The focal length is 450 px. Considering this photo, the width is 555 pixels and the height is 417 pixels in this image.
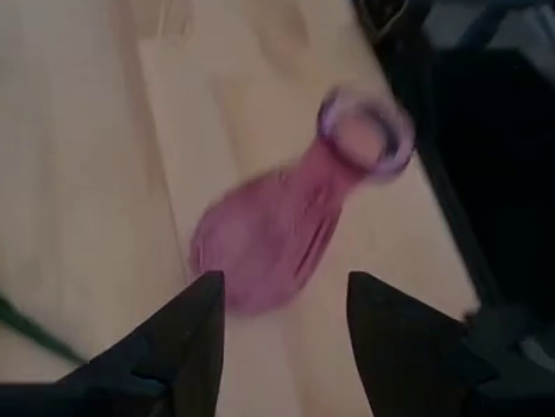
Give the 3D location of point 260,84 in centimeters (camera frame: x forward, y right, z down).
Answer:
(33.4, -1.3, -9.1)

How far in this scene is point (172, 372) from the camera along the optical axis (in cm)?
5.9

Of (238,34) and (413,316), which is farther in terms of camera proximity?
(238,34)

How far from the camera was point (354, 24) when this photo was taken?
0.397m

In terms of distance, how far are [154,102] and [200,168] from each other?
0.055 m

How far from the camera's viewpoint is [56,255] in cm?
23.9

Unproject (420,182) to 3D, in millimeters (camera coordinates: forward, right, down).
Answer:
(352, 108, -20)

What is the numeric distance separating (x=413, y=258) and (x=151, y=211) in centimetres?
18.1

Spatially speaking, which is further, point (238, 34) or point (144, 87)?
point (238, 34)

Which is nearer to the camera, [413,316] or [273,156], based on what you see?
[413,316]

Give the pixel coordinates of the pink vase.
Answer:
(287, 213)

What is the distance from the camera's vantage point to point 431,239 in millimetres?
333

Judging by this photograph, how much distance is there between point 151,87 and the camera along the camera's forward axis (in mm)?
301

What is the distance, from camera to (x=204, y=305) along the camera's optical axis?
8.3cm

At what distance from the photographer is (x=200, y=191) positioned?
0.930 ft

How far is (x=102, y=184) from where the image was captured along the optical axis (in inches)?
10.35

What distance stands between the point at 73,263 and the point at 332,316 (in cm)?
15.6

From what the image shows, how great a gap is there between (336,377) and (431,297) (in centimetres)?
9.2
